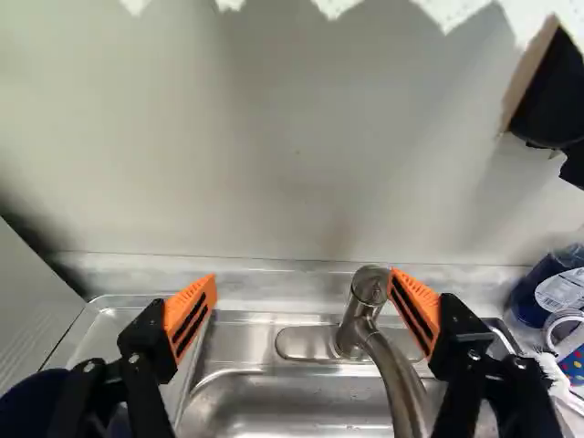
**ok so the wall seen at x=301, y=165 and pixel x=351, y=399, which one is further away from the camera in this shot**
pixel x=351, y=399

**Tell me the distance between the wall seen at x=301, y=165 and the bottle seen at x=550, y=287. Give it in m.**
0.446

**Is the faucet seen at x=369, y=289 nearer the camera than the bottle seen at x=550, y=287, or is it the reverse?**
faucet

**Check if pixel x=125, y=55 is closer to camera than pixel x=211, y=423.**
Yep.

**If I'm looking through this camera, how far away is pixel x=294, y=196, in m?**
0.320

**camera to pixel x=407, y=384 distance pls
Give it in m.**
0.173

